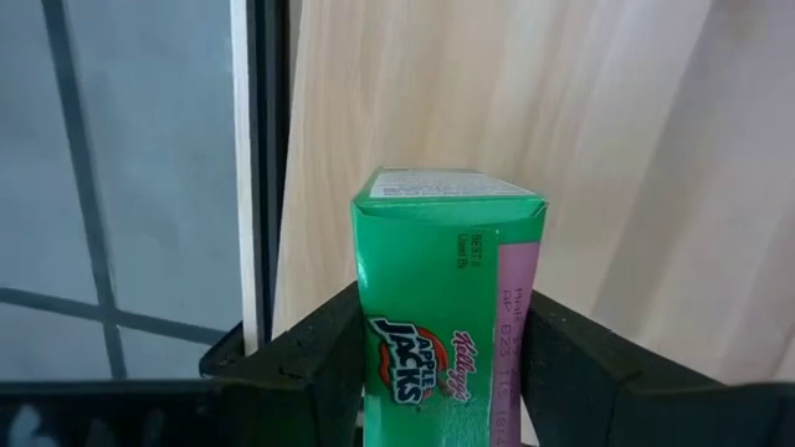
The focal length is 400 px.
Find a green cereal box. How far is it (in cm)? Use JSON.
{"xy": [450, 268], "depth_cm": 7.9}
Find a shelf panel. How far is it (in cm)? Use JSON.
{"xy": [596, 148], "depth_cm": 20.7}
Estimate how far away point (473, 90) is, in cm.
20.9
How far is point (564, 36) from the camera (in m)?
0.194
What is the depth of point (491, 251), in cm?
7.9
